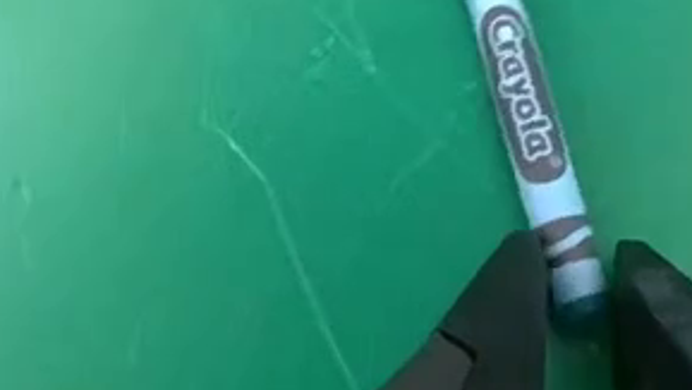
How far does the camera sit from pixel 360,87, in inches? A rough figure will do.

5 in

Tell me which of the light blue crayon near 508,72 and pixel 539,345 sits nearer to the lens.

pixel 539,345

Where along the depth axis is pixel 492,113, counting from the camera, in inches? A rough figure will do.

4 in

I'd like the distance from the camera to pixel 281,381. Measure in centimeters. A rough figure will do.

11 cm

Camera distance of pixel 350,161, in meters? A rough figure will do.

0.12 m

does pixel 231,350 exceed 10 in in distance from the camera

no

